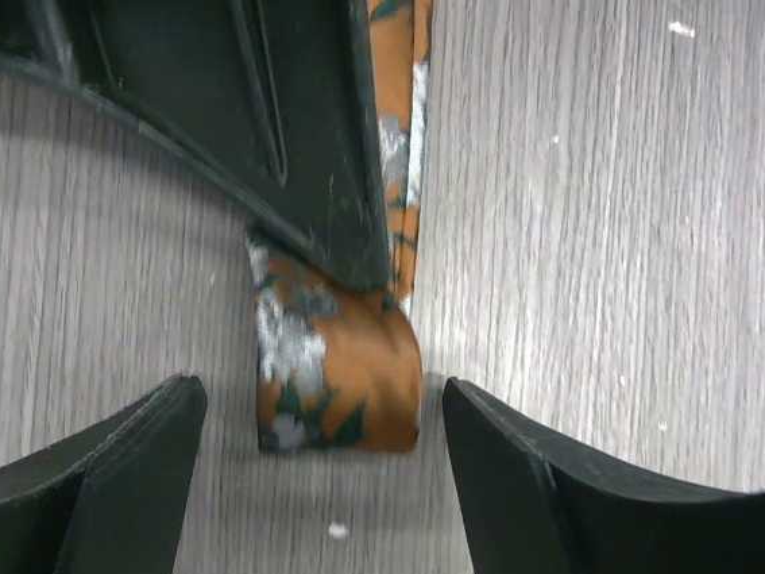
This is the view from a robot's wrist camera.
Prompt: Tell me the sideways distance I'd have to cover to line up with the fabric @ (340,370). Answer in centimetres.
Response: 0.5 centimeters right

